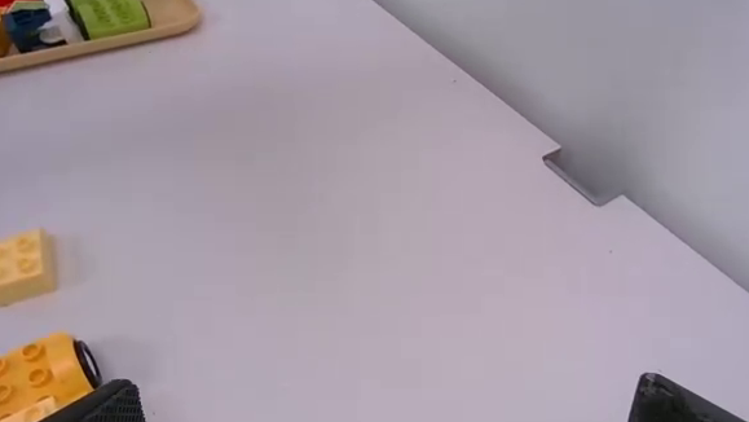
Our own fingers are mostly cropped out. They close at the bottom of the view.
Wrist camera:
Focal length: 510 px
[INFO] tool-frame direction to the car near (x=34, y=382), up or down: down
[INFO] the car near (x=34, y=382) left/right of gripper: left
